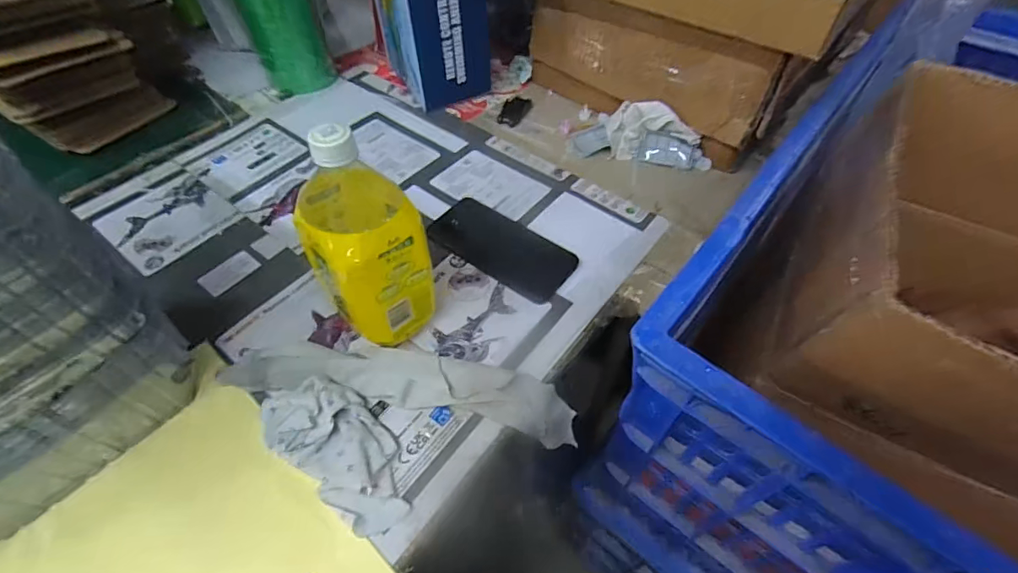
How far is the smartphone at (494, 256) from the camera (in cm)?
52.1
